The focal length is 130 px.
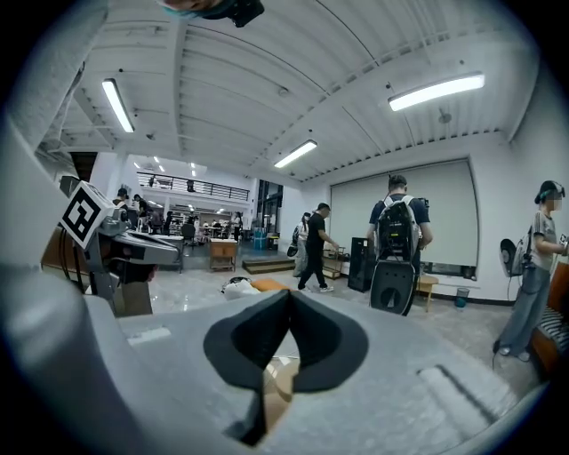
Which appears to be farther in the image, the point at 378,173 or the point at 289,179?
the point at 289,179

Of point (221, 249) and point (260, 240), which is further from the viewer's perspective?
point (260, 240)

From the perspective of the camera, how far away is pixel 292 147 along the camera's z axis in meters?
2.76

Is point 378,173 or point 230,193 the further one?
point 230,193

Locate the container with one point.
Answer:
[280,382]

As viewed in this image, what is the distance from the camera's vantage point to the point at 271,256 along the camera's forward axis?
4478 millimetres

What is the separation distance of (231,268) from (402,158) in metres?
5.05

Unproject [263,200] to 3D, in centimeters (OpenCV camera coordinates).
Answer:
(-109.8, -100.8, 574.6)

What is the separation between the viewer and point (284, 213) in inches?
228.97

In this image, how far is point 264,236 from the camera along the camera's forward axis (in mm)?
5675

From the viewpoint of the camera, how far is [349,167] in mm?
3337

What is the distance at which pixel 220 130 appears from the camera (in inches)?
84.57

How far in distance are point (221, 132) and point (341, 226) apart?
380.4 cm

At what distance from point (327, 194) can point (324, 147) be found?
167.8cm

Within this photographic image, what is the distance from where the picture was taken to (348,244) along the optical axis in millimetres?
3508

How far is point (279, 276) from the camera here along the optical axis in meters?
3.20

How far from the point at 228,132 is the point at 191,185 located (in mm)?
4203

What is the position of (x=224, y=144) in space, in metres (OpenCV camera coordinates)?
(-1.472, -1.814, 2.622)
